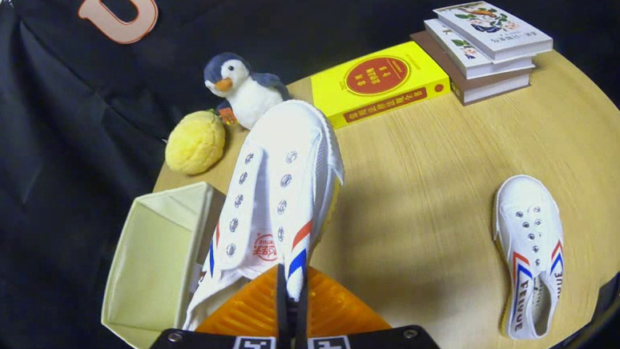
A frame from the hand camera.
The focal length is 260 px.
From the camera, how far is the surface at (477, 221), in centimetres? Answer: 28 cm or so.
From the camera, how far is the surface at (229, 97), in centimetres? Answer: 53 cm or so.
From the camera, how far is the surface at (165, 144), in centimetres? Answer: 102 cm or so.
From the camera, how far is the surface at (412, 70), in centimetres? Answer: 45 cm or so.
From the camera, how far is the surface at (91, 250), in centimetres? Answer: 71 cm or so.
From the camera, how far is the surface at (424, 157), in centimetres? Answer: 38 cm or so.
